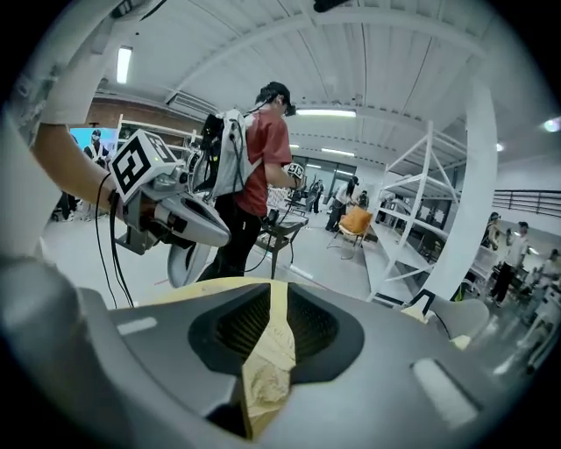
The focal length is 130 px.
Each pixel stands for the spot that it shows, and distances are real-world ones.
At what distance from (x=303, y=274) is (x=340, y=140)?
440.6cm

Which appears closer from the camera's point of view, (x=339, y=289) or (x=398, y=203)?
(x=339, y=289)

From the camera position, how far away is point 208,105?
275.6cm

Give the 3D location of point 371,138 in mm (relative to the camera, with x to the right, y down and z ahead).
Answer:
(2654, -2368, 3062)

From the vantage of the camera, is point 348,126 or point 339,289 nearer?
point 339,289

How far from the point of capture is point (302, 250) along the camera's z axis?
218.5cm

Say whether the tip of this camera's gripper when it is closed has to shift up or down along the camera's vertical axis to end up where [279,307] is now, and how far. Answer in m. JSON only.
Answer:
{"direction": "down", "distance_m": 0.169}

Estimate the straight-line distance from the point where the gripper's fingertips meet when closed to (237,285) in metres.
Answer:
0.29

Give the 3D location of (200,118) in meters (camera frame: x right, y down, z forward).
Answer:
(-2.634, -3.329, 3.324)

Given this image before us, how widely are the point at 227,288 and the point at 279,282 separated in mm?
156

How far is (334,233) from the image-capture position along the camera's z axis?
3390 millimetres

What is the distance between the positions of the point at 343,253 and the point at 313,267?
95.1cm

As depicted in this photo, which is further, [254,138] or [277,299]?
[254,138]

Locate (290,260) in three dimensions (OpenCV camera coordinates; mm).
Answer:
(144, 579, 1819)

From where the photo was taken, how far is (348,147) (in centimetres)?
417.5

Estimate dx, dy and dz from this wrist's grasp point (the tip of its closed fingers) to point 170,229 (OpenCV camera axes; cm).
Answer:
(-13.0, -4.1, 3.0)

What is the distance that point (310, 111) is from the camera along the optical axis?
216.4cm

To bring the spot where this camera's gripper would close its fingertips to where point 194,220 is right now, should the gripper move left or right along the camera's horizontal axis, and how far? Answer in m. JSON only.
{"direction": "left", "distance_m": 0.100}

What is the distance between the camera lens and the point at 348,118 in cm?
255.9

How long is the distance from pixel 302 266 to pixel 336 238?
175.1cm

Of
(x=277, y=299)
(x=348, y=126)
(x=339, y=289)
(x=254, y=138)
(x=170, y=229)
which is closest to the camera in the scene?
(x=170, y=229)

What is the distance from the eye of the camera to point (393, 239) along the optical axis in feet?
5.48

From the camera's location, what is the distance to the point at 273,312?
277mm

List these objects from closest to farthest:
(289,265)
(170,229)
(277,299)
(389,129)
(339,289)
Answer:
(170,229) → (277,299) → (339,289) → (289,265) → (389,129)

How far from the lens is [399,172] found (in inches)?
80.25

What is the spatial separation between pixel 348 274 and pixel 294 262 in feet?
2.72

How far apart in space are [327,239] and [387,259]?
1297mm
